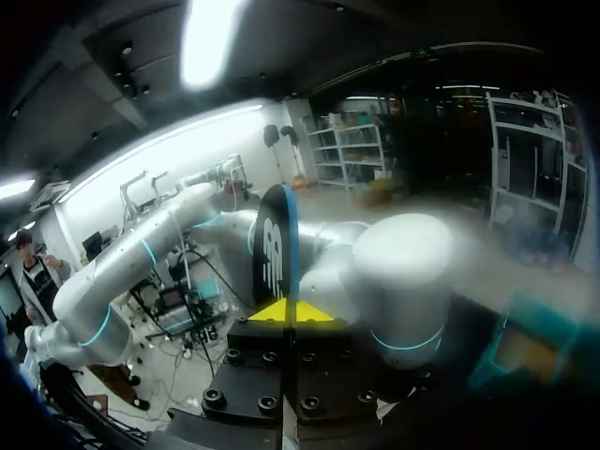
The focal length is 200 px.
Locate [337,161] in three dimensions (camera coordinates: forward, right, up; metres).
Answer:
(4.468, 1.028, 1.558)

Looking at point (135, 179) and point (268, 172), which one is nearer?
point (135, 179)

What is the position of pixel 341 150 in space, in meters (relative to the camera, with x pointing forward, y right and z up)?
(3.989, 1.038, 1.663)

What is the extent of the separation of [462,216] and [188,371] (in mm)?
3879

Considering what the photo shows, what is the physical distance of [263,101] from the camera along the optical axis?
4.119 metres

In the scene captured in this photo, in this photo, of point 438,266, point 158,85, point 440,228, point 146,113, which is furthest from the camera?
point 146,113

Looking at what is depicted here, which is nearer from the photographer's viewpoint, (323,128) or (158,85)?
(158,85)

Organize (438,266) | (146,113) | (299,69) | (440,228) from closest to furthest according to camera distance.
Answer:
1. (438,266)
2. (440,228)
3. (146,113)
4. (299,69)

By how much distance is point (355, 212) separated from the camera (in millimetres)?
3295

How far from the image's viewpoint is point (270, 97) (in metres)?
4.157

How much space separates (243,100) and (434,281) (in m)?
5.008

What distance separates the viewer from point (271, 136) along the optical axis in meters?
4.287

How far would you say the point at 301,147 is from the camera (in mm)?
4802

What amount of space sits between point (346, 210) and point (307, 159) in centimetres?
216.9

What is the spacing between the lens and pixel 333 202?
398.5 centimetres

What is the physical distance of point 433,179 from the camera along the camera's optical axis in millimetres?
3367

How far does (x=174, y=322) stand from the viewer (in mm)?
1547

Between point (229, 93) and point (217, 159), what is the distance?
1667 mm

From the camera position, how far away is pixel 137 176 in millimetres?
1417

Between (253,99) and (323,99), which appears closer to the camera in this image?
(253,99)

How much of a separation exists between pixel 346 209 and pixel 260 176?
2227 millimetres

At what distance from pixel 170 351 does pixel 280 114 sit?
16.818 ft

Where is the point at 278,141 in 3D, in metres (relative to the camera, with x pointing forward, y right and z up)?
(4.502, -0.364, 2.094)
